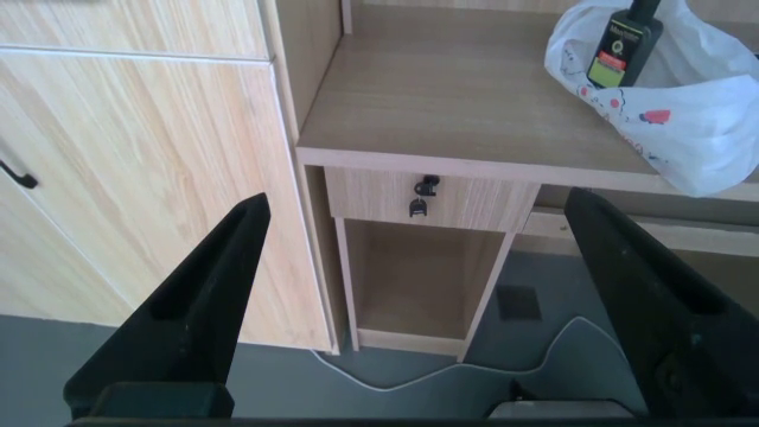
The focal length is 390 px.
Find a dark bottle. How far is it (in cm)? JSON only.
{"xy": [633, 29], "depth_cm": 51.3}
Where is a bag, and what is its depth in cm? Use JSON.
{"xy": [683, 116], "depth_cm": 40.7}
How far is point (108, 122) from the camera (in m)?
0.506
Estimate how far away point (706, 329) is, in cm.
7.5
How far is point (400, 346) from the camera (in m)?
1.041
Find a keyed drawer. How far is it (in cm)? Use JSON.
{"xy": [472, 203], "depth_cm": 55.3}
